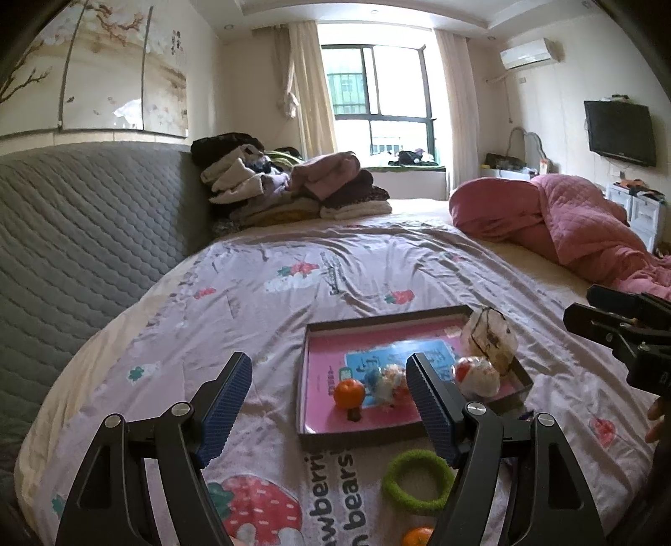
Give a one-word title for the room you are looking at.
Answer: Bedroom
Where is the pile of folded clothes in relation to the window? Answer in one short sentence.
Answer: The pile of clothes is on the bed, in front of the window.
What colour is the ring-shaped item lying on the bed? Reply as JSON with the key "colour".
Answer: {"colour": "green"}
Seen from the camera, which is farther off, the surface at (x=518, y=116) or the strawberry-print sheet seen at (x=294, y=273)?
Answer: the surface at (x=518, y=116)
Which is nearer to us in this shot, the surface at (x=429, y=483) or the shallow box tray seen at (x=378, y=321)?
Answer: the surface at (x=429, y=483)
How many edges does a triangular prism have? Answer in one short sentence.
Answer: A triangular prism has nine edges.
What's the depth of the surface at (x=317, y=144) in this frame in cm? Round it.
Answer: 234 centimetres
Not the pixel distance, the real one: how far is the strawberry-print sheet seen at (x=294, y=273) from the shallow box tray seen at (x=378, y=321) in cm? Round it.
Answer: 31 centimetres
